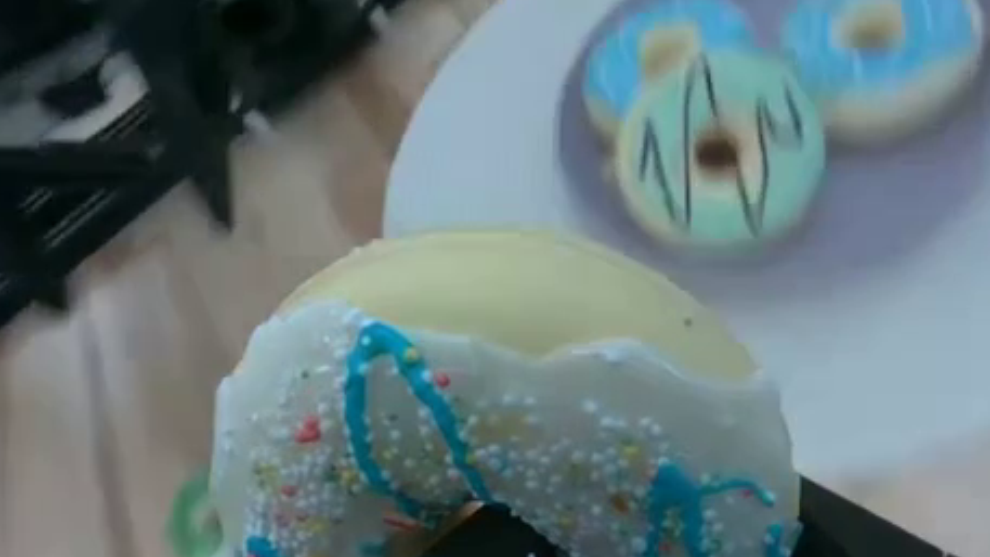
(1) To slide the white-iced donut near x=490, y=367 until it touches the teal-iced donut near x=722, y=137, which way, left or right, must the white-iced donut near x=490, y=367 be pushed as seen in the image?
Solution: Right.
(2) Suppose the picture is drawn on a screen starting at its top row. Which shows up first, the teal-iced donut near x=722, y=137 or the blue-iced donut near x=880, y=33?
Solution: The blue-iced donut.
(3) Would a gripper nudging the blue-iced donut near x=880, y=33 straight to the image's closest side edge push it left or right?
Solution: Right.
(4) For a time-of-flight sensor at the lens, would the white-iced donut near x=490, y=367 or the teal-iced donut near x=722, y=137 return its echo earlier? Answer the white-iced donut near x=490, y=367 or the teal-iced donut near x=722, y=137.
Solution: The white-iced donut.
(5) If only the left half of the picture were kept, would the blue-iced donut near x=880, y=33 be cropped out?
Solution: Yes.
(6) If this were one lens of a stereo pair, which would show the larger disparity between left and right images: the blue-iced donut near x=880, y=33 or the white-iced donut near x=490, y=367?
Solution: The white-iced donut.
